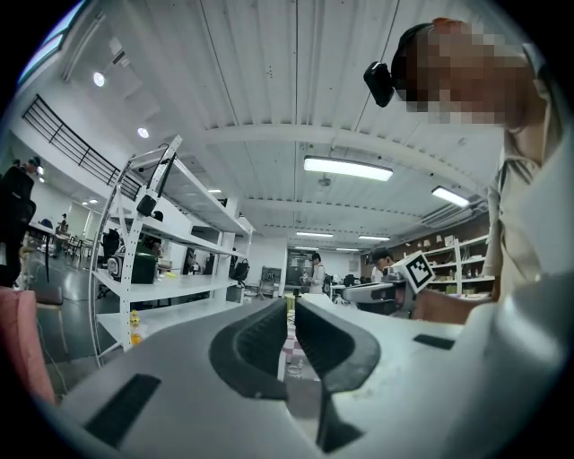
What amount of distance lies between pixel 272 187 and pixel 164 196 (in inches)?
79.86

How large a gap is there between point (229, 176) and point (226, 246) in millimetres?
1374

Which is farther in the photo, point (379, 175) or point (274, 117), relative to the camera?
point (379, 175)

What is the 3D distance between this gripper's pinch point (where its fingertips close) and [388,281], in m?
0.242

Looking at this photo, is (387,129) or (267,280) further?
(267,280)

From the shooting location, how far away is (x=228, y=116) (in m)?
1.284

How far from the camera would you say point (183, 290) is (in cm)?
82.9

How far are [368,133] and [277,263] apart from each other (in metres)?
5.379

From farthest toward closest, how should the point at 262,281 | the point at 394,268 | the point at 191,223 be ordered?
the point at 262,281 → the point at 191,223 → the point at 394,268

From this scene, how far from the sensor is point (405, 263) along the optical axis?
213 mm

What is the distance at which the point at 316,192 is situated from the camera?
2.836 m

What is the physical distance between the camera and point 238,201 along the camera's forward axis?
2.792m

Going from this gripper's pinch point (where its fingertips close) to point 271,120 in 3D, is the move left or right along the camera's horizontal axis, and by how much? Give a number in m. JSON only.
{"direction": "left", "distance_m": 0.220}

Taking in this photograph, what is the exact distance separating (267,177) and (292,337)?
248.9cm

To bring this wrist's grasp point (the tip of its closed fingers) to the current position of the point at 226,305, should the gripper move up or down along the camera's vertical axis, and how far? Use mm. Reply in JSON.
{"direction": "down", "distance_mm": 1133}

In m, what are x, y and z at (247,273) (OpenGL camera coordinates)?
(-0.694, -0.712, -2.140)

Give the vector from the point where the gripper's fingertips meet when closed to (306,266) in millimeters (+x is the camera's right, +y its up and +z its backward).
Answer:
(784, -1569, -5901)

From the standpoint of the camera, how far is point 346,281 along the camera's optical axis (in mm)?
5853

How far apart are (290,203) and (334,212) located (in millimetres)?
1223

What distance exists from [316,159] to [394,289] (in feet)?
5.252

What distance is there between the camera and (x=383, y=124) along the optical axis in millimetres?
1161

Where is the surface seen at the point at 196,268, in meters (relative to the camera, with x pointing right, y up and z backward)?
(-2.153, -0.877, -2.756)

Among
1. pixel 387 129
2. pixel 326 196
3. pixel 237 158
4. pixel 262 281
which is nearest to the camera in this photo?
pixel 387 129

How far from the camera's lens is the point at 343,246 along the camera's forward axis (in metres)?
5.766

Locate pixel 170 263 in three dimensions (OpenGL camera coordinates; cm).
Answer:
(-359.1, -97.5, -329.6)

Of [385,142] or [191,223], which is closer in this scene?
[385,142]

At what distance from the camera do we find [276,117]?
1324mm
